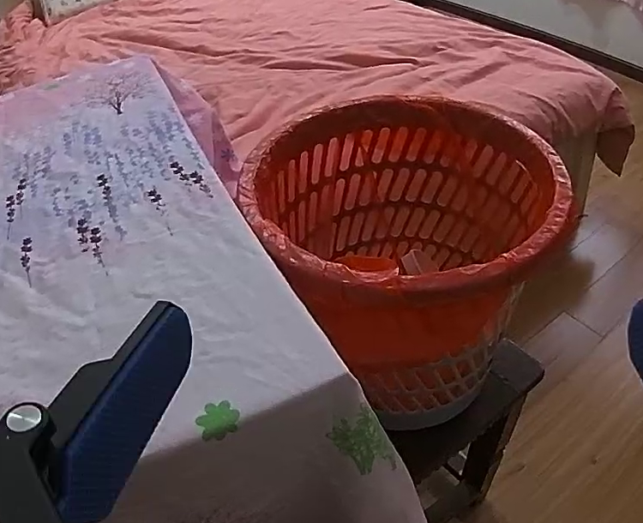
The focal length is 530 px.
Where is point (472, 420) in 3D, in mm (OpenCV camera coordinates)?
(152, 173, 528)

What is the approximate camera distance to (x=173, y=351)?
0.113 meters

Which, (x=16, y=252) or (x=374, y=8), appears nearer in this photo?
(x=16, y=252)

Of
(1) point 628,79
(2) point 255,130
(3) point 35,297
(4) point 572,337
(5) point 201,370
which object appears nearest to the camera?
(5) point 201,370

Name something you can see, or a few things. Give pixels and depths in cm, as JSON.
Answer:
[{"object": "orange slatted basket", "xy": [414, 188], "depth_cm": 56.7}, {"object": "dark low stool", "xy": [483, 411], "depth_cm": 53.4}, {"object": "bed", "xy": [345, 51], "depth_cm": 128.9}]

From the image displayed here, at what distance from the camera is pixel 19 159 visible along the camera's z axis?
46.2 cm

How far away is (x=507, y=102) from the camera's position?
40.05 inches

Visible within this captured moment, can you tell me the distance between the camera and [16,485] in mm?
64

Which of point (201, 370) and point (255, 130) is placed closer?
point (201, 370)

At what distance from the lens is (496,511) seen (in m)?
0.844

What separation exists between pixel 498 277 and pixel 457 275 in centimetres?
2.7

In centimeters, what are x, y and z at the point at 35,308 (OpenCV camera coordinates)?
(-18.9, 3.9, 31.3)

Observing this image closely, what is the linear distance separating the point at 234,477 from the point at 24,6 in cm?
224.3

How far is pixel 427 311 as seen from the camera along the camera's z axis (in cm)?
32.8

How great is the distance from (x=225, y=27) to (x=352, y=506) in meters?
1.578

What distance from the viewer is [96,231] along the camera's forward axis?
1.216 feet

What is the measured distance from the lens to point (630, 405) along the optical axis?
0.952m

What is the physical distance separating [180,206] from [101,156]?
12.9cm
